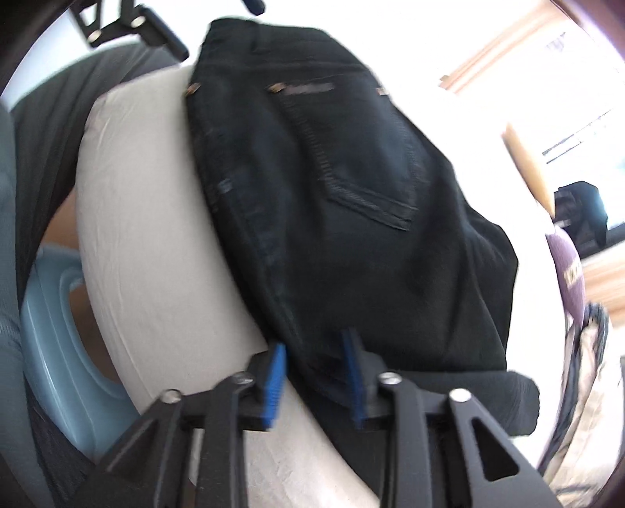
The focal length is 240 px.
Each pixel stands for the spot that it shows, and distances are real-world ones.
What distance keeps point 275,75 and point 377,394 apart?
0.780 ft

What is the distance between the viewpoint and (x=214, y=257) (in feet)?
0.445

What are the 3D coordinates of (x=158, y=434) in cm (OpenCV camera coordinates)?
(-4.5, 4.8, 4.8)

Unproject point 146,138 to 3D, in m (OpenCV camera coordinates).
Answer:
(-0.132, -0.107, 0.136)

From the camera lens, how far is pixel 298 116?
15.9 cm

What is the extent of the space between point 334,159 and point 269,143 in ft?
0.155

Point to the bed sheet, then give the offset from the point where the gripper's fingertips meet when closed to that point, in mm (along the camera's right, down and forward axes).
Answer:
(156,254), offset (-94, -47, -6)

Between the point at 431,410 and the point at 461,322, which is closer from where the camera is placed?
the point at 431,410

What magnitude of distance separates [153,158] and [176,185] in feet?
0.116

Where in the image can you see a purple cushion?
[568, 266]

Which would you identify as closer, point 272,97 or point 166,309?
point 166,309

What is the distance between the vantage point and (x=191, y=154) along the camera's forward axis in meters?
0.146

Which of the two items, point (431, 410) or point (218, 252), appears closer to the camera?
point (431, 410)

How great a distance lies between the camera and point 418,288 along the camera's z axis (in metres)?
0.142

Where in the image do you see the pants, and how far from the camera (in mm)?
[352,203], 145 mm

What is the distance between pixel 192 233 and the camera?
134 millimetres

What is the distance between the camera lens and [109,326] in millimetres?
104

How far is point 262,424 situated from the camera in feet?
0.207

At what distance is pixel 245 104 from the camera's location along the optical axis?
0.494ft

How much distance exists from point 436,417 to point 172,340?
13.1cm

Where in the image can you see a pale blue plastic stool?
(55, 332)
